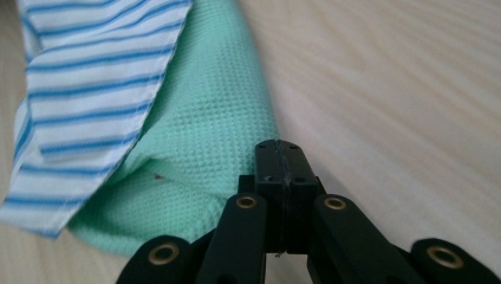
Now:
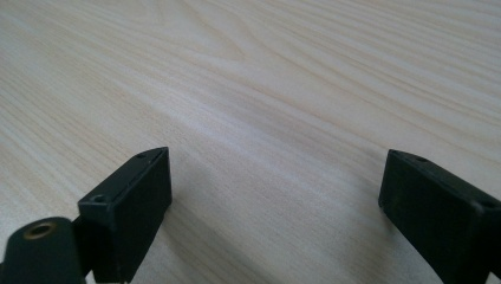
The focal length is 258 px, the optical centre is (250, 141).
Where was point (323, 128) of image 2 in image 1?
[438, 156]
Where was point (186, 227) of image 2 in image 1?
hidden
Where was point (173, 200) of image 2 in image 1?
hidden
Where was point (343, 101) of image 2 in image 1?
[469, 131]
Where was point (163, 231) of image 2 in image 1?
hidden
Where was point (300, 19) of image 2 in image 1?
[436, 30]
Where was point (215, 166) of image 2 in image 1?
[321, 170]
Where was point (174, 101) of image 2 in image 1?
[291, 101]
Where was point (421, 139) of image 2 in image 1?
out of view
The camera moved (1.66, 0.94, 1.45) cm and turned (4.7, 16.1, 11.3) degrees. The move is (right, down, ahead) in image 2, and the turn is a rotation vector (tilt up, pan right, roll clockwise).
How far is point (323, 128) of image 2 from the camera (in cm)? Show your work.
Match in image 1: (438, 156)
Lens distortion: small
Corrected for the turn = (438, 156) rotated by (-4.7, -16.1, -11.3) degrees = (346, 148)
Shift in x = 346 − 323 = 23 px
Pixels from centre = 346 − 250 = 96 px
Depth = (focal length × move right − pixels from centre × move ahead) / shift = (258 × 1.66 − 96 × 1.45) / 23 = (428.28 − 139.2) / 23 = 289.08 / 23 = 12.6 cm
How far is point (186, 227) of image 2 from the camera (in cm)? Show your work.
Match in image 1: hidden, so can't triangulate
Estimated depth ≈ 9.8 cm
